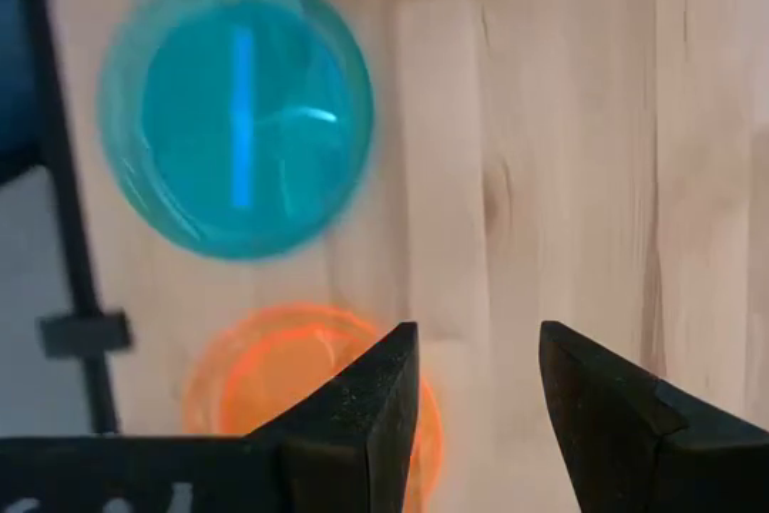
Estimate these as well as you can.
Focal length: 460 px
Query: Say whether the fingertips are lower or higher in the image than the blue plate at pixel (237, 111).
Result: lower
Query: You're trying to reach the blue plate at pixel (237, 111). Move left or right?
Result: left
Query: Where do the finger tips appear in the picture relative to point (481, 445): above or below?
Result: above
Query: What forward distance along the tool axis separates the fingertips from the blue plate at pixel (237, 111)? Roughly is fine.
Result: 18 cm
